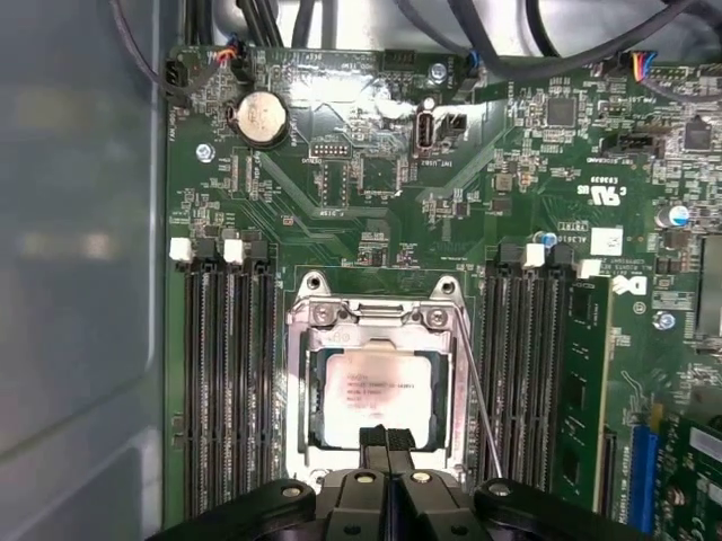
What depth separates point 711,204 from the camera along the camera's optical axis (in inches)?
7.44

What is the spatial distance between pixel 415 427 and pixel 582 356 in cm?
7.2

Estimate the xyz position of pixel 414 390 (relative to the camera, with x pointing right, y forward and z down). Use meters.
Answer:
(0.022, 0.185, 0.047)

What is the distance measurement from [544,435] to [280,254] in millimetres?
138

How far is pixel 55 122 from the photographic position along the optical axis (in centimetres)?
12.3

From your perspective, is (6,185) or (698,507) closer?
(6,185)

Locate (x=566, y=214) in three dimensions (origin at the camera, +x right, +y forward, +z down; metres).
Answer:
(0.088, 0.189, -0.026)

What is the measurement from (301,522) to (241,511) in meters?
0.015

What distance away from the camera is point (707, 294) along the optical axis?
7.35 inches

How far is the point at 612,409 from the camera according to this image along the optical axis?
194mm

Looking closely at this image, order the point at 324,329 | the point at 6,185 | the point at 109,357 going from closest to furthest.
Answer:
1. the point at 6,185
2. the point at 109,357
3. the point at 324,329

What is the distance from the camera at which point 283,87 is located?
0.611 feet

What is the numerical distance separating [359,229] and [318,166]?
3.2 cm

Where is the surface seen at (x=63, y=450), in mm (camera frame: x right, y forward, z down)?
(-89, 132, 52)

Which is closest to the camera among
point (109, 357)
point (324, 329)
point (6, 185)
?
point (6, 185)

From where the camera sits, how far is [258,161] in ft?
0.616

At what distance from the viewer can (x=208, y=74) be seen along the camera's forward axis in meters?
0.185

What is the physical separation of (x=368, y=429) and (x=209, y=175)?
0.399 feet

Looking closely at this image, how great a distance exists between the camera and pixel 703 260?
0.189 metres

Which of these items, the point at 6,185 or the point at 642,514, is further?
the point at 642,514

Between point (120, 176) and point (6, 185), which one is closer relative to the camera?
point (6, 185)

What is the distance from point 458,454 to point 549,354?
0.059m

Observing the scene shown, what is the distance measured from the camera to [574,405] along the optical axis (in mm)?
176
